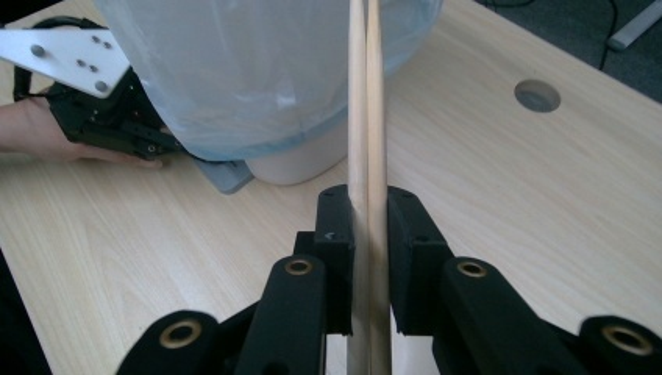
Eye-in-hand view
nearer of the spot at pixel (x=405, y=313) and the spot at pixel (x=167, y=278) = The spot at pixel (x=405, y=313).
the spot at pixel (x=238, y=58) depth from viewpoint = 0.167 m.
less depth (the spot at pixel (x=601, y=30) vs the spot at pixel (x=492, y=83)) = The spot at pixel (x=492, y=83).
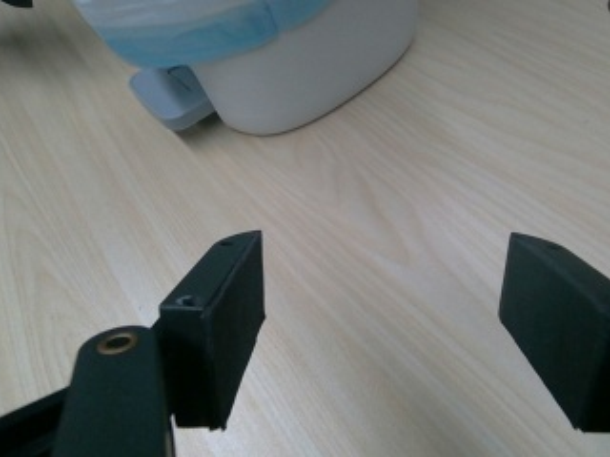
nearer of the spot at pixel (x=408, y=164) and the spot at pixel (x=487, y=294) = The spot at pixel (x=487, y=294).
the spot at pixel (x=33, y=33) depth from viewpoint = 0.422 m.
less depth (the spot at pixel (x=445, y=294) vs the spot at pixel (x=166, y=136)) = The spot at pixel (x=445, y=294).
